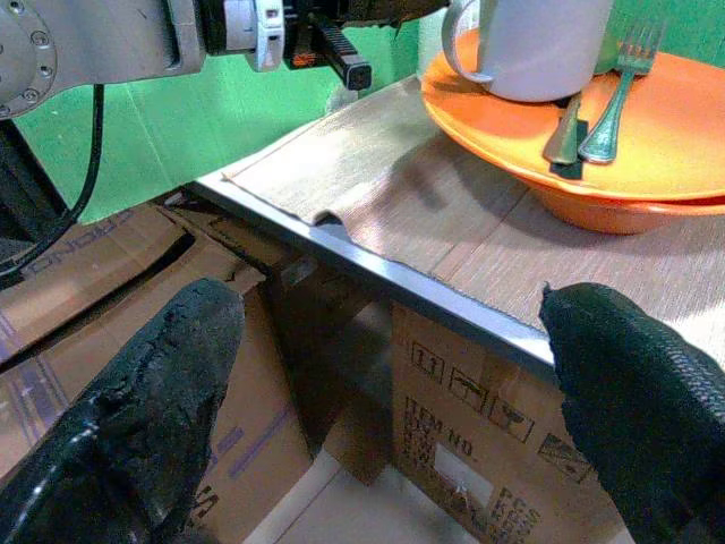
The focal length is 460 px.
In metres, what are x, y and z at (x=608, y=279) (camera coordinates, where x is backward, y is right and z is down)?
(-0.261, 0.141, 0.006)

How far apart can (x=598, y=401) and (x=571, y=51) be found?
258mm

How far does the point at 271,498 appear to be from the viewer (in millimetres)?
771

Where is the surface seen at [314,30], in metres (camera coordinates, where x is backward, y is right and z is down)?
(-0.223, -0.023, -0.117)

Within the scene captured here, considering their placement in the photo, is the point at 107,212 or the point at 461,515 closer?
the point at 107,212

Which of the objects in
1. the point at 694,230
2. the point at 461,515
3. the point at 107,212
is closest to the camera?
the point at 694,230

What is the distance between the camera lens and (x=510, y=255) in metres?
0.280

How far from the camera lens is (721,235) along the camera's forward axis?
0.281 meters

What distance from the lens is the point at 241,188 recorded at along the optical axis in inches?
14.14

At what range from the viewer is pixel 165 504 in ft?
0.215

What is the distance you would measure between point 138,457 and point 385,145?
1.144 feet

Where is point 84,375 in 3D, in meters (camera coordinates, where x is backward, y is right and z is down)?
(-0.447, -0.271, 0.104)

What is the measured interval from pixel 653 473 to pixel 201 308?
80 millimetres

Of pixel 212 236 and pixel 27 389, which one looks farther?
pixel 212 236

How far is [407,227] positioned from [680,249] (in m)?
0.165

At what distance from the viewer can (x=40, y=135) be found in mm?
293

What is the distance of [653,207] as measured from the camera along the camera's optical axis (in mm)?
217

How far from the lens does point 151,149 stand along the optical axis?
343 mm

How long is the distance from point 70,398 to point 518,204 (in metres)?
0.429

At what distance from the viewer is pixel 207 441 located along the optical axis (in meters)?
0.078

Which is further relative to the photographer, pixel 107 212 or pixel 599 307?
pixel 107 212

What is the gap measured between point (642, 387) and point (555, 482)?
0.504m

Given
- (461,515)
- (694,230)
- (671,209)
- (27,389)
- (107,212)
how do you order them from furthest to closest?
(461,515) → (27,389) → (107,212) → (694,230) → (671,209)
